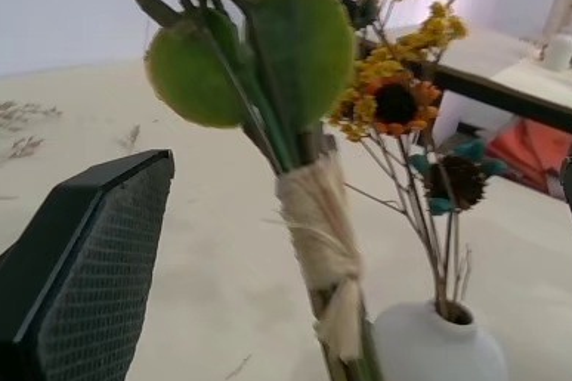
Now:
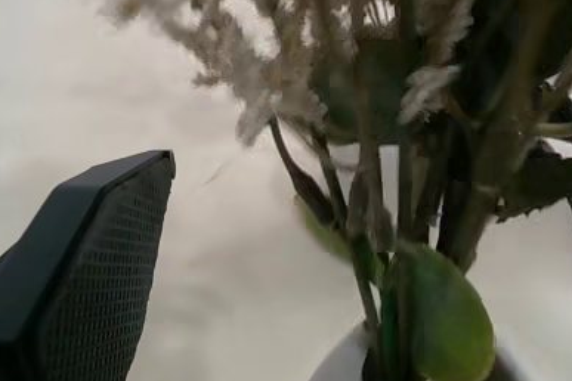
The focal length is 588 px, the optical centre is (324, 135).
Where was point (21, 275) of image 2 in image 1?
on the gripper
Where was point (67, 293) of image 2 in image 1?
on the gripper
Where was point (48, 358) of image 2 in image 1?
on the gripper
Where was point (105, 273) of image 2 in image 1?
on the gripper
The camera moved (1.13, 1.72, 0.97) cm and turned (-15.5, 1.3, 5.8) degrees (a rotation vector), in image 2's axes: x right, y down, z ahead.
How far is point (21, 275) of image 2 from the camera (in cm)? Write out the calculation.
Same point in image 1: it moves with the camera, so can't triangulate
Estimated depth ≈ 6.4 cm
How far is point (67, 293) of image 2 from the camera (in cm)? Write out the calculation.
Same point in image 1: it moves with the camera, so can't triangulate
Estimated depth ≈ 6.4 cm
